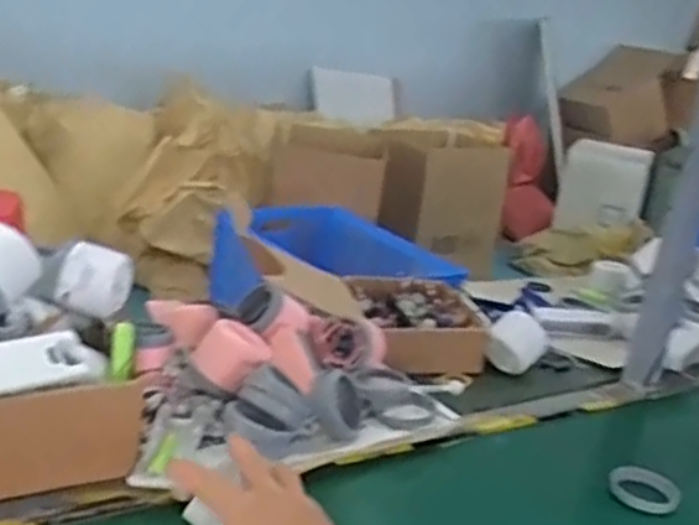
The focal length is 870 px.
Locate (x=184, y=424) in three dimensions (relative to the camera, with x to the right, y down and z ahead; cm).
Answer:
(-13.5, 13.3, 71.2)

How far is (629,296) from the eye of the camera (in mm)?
1091

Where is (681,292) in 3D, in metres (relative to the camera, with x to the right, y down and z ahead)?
(0.419, 0.038, 1.086)

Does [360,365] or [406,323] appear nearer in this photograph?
[360,365]

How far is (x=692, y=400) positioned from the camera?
1.021m

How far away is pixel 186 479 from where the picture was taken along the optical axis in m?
0.573

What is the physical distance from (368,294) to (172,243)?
163.9cm

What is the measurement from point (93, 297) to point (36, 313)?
0.166ft

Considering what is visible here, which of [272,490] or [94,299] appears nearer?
[272,490]

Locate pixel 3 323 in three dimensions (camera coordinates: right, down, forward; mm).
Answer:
(-260, 46, 655)

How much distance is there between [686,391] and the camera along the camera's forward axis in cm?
101.0

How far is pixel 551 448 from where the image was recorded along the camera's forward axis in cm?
85.5

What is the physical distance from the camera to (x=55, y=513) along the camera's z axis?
0.612 metres

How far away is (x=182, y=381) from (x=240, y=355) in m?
0.057

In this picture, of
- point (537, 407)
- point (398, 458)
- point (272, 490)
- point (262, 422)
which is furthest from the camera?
point (537, 407)

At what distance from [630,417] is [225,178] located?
2.102 meters

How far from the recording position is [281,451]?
2.269ft

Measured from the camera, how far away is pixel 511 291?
120.6cm

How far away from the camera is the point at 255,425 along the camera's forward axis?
0.682 meters

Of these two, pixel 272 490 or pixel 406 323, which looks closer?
pixel 272 490

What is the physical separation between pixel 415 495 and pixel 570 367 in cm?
30.9

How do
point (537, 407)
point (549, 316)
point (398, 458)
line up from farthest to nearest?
point (549, 316)
point (537, 407)
point (398, 458)

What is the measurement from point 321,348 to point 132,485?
10.17 inches
